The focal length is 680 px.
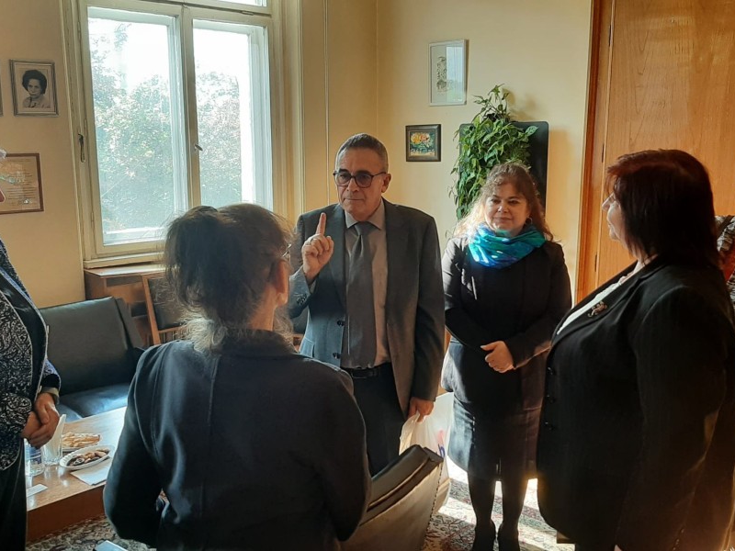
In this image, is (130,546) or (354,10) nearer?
(130,546)

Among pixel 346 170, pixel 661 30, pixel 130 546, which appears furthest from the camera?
pixel 661 30

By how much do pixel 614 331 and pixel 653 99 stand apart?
265cm

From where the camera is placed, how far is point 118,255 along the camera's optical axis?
13.3 feet

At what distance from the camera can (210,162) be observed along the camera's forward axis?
4418 millimetres

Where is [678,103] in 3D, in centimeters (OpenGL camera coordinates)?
(158, 88, -351)

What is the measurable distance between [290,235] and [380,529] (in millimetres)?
697

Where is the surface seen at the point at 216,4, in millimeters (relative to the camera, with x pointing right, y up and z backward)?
(-946, 1698, -4264)

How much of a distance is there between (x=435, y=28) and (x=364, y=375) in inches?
122

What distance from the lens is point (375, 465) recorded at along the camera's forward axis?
7.15ft

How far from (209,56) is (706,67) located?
9.37 ft

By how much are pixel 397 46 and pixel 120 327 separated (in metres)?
2.67

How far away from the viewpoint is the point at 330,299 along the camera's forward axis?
2139 millimetres

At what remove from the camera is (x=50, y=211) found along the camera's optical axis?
368 centimetres

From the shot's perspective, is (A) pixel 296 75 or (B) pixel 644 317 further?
(A) pixel 296 75

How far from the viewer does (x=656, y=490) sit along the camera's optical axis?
130cm

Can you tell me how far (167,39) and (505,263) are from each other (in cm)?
287

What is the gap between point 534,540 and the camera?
8.43 feet

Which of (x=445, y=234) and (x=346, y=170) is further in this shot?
(x=445, y=234)

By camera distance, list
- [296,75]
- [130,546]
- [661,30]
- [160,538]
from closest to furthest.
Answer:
[160,538] < [130,546] < [661,30] < [296,75]

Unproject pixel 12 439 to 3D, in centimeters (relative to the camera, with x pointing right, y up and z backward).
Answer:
(-85, -39, -162)

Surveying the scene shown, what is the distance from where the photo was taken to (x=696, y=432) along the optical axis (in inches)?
49.3

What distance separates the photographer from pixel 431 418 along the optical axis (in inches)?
104
